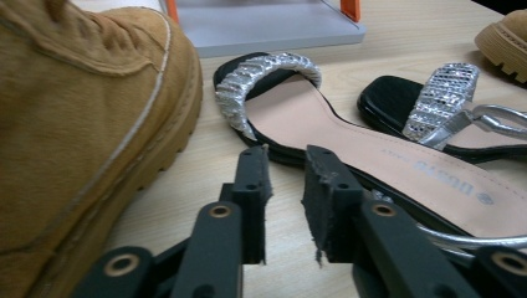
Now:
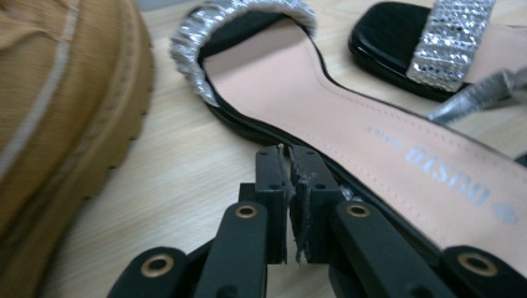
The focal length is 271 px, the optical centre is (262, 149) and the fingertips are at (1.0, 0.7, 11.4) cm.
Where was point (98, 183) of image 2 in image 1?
[151, 178]
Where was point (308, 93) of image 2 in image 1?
[328, 129]
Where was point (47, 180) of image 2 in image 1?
[128, 165]
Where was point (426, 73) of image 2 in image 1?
[418, 133]
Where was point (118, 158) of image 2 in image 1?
[168, 162]
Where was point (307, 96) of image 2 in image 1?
[328, 131]
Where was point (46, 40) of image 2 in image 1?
[153, 70]
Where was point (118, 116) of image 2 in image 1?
[177, 129]
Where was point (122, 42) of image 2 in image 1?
[187, 78]
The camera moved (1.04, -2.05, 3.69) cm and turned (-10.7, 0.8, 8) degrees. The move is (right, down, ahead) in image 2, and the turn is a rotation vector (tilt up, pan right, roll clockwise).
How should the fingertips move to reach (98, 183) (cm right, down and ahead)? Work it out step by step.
In image 1: (151, 178)
Lens distortion: small
With the camera's turn undone = (151, 178) rotated by (10.7, -0.8, -8) degrees = (149, 143)
Disparity in x = 149 - 98 = 51 px
Pixels from centre = 149 - 262 = -113 px
Depth = (focal length · move right - pixels from centre · move ahead) / disparity = (271 · 1.04 - (-113) · 3.69) / 51 = (281.84 - (-416.97)) / 51 = 698.81 / 51 = 13.7 cm
Right of the camera = (x - centre x) · depth / focal length = (98 - 262) · 13.7 / 271 = -8.3 cm
Down from the camera = (y - centre y) · depth / focal length = (183 - 149) · 13.7 / 271 = 1.7 cm
Offset = (right, down, depth) - fingertips = (-8.3, 1.7, 13.7) - (1.0, 0.7, 11.4) = (-9.3, 1.0, 2.3) cm
Would closing now pinch that exact spot? no
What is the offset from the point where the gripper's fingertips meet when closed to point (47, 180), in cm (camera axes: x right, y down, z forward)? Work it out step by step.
In image 1: (128, 165)
Lens distortion: small
With the camera's turn undone = (128, 165) rotated by (10.7, -0.8, -8) degrees = (123, 133)
Disparity in x = 123 - 47 = 76 px
Pixels from centre = 123 - 262 = -139 px
Depth = (focal length · move right - pixels from centre · move ahead) / disparity = (271 · 1.04 - (-139) · 3.69) / 76 = (281.84 - (-512.91)) / 76 = 794.75 / 76 = 10.5 cm
Right of the camera ≈ -8.5 cm
Down from the camera ≈ 1.2 cm
Offset = (right, down, depth) - fingertips = (-8.5, 1.2, 10.5) - (1.0, 0.7, 11.4) = (-9.5, 0.5, -0.9) cm
Would closing now pinch that exact spot? no
